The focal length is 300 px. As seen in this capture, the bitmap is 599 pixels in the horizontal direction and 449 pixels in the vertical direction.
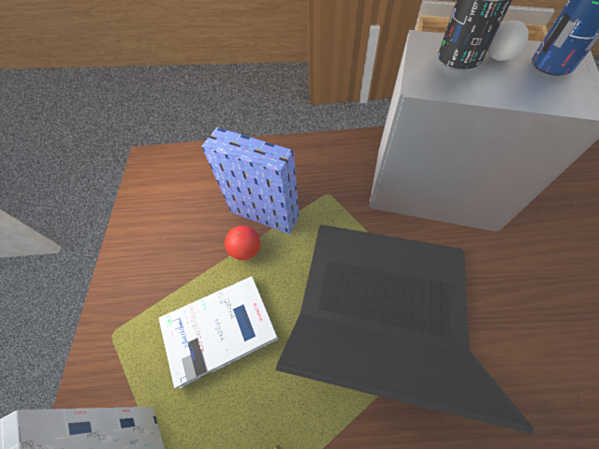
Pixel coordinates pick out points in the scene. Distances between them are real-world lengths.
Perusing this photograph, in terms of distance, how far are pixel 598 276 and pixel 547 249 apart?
105mm

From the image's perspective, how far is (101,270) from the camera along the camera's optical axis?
2.327 ft

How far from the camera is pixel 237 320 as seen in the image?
0.610m

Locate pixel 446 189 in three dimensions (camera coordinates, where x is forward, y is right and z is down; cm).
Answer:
(63.8, 31.2, -7.4)

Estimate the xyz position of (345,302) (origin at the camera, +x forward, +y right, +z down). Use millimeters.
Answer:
(633, 97, 164)

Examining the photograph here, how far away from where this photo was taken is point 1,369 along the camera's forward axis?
1404 millimetres

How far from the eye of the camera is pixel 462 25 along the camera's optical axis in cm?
45.9

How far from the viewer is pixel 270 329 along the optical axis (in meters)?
0.598

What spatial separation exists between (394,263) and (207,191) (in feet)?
1.689

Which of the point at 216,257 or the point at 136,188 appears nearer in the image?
the point at 216,257

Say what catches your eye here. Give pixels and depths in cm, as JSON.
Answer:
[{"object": "box", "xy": [255, 178], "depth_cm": 59.0}, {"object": "book", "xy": [215, 331], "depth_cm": 60.1}, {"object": "laptop", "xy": [393, 326], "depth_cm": 60.4}, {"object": "ball", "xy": [508, 40], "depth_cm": 48.0}]

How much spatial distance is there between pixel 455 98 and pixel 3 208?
2.537 m

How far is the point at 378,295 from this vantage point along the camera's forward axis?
2.093 ft

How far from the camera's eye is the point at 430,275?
65.5 centimetres

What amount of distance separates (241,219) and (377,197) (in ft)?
1.123

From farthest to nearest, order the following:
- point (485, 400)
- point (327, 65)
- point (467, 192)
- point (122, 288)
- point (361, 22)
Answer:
point (327, 65) > point (361, 22) > point (122, 288) > point (467, 192) > point (485, 400)

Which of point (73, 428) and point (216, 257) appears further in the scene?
point (216, 257)

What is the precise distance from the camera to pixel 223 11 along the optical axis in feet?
7.330
